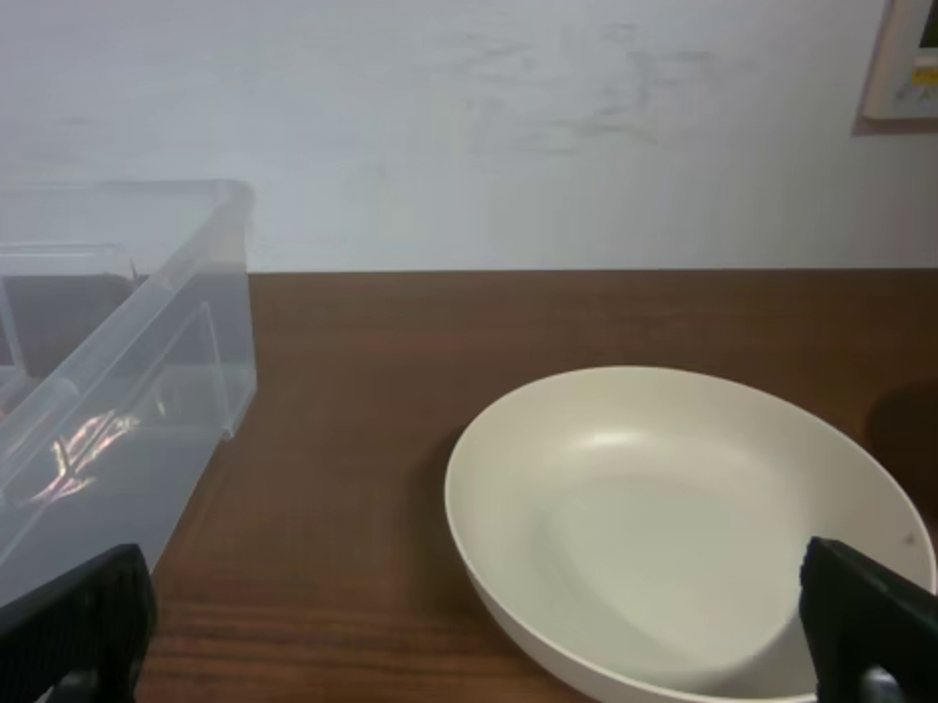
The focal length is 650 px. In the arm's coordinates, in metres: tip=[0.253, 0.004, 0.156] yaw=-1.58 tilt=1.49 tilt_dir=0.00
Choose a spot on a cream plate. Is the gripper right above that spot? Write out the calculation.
Cream plate: at (686, 525)
Spot straight below the gripper: below the picture
Gap right in the picture ≈ 0.111 m
Gap up in the picture ≈ 0.179 m
Picture right, in the arm's axes = (cos(yaw), sin(yaw)) = (cos(-1.58), sin(-1.58)) = (-0.009, -1.000)
Picture up, in the arm's axes = (-sin(yaw), cos(yaw)) = (1.000, -0.009)
Move = gap right × picture right + gap up × picture up = 0.111 × (-0.009, -1.000) + 0.179 × (1.000, -0.009) = (0.178, -0.113) m
Goal = tip + move = (0.253, 0.004) + (0.178, -0.113) = (0.431, -0.109) m
Distance to move = √(0.178² + (-0.113)²) = 0.211 m
Lined up (within 0.02 m)? 0.211 ≥ 0.02, so no
